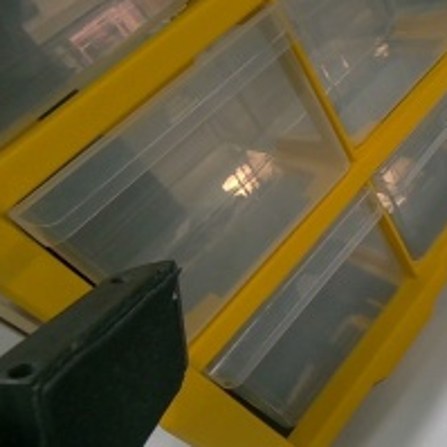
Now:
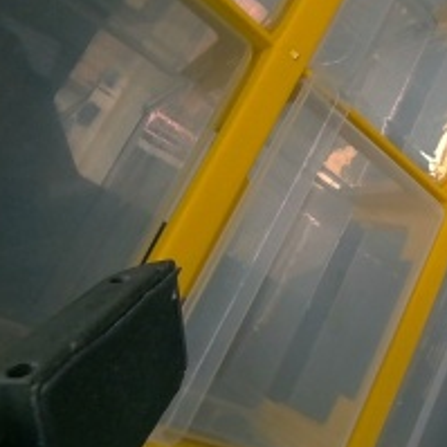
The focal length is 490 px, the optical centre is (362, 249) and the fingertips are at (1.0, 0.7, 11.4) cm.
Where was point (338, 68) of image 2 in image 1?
[303, 4]
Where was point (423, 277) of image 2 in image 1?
[314, 214]
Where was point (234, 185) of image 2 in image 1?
[164, 74]
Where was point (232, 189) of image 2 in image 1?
[160, 78]
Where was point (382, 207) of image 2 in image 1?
[299, 153]
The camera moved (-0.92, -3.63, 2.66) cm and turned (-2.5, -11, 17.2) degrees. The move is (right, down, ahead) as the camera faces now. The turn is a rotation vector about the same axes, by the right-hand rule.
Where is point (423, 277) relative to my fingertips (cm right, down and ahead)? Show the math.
Match in image 1: (314, 214)
Lens distortion: small
Corrected for the turn = (314, 214) rotated by (2.5, 11, -17.2) degrees = (396, 195)
Shift in y = 195 − 277 = -82 px
Pixels from centre = 195 − 249 = -54 px
Depth = (focal length × move down − pixels from centre × move ahead) ÷ shift = (490 × (-3.63) − (-54) × 2.66) ÷ (-82) = (-1778.7 − (-143.64)) ÷ (-82) = -1635.06 ÷ (-82) = 19.9 cm
Right of the camera = (x − centre x) × depth ÷ focal length = (423 − 362) × 19.9 ÷ 490 = 2.5 cm
Down from the camera = (y − centre y) × depth ÷ focal length = (277 − 249) × 19.9 ÷ 490 = 1.1 cm
Offset = (right, down, depth) − fingertips = (2.5, 1.1, 19.9) − (1.0, 0.7, 11.4) = (1.5, 0.4, 8.5) cm
Between the fingers? no
